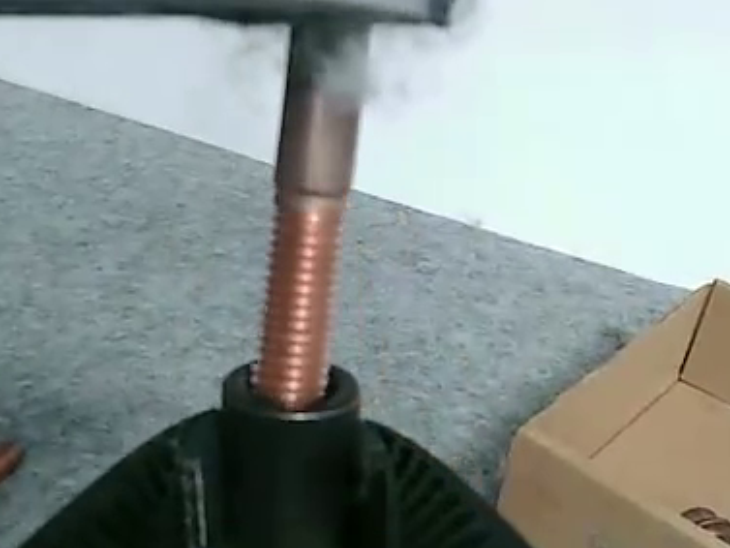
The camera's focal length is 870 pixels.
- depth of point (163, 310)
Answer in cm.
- 40.3 cm
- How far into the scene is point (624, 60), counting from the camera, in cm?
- 44.5 cm
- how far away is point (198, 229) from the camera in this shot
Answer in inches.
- 18.8 in
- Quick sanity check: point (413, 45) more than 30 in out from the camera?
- no
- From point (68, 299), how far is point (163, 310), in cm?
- 4.5 cm
